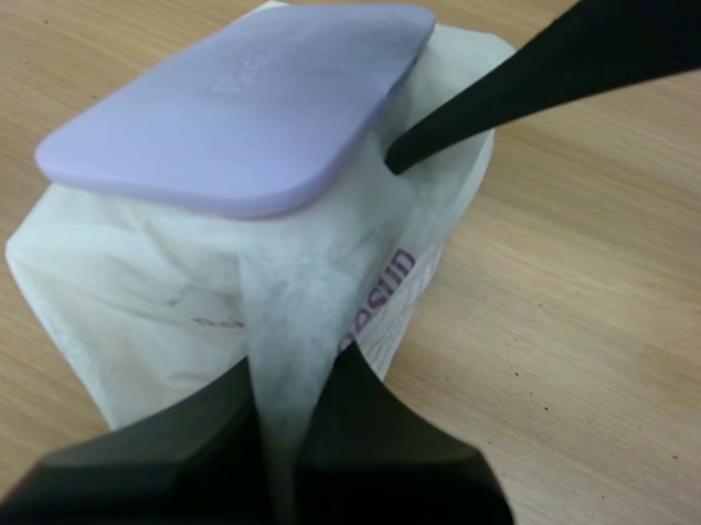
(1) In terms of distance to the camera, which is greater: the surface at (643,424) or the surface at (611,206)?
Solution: surface at (611,206)
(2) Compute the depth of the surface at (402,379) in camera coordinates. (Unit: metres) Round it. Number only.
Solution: 0.17
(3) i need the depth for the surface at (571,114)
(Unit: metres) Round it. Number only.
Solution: 0.25
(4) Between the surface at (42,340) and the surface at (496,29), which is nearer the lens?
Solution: surface at (42,340)
